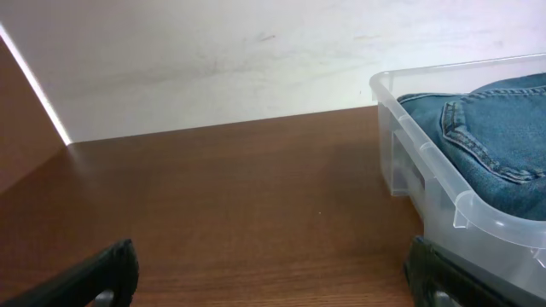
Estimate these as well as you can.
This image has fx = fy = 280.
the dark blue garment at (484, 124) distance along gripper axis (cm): 15
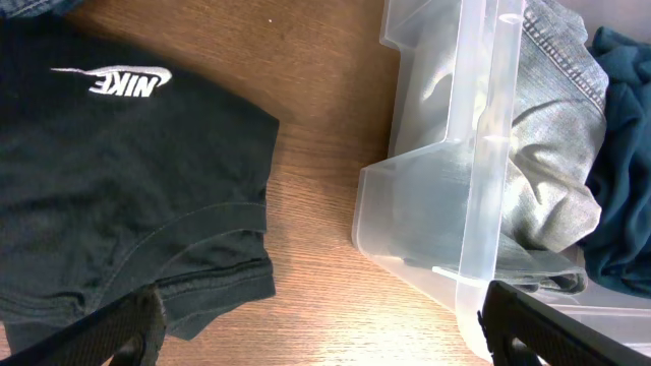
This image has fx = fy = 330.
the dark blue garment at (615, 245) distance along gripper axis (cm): 16
